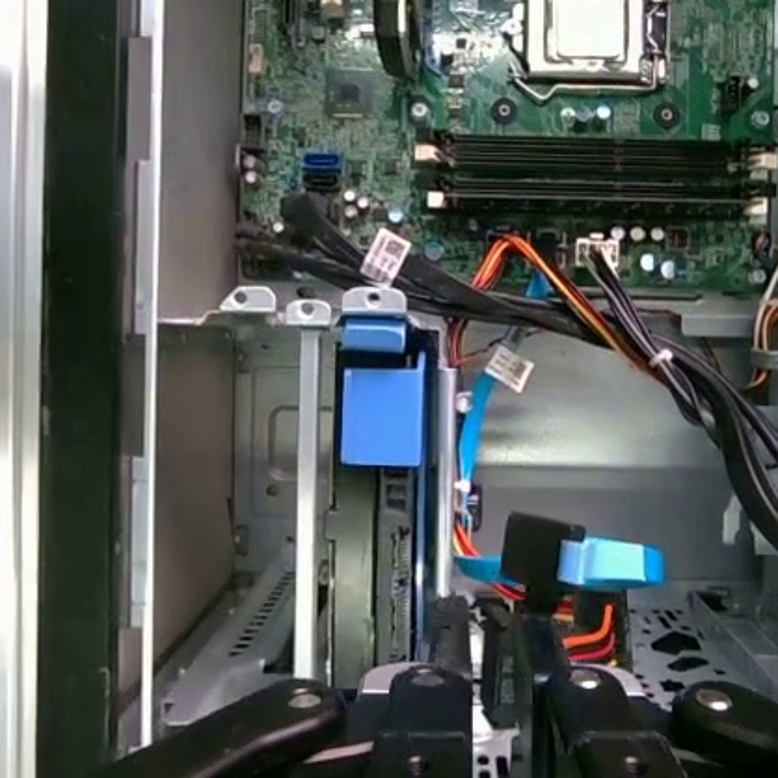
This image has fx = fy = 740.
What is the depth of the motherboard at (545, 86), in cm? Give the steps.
Physical span: about 24.5 cm
Edge pixels: (247, 84), (773, 88)
Span in the image = sqrt((773 - 247)^2 + (88 - 84)^2) = 526 px
Depth = focal length * physical span / span in the image = 740 * 24.5 / 526 = 34.5 cm
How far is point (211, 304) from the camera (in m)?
0.298
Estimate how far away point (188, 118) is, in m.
0.264
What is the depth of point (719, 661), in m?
0.295
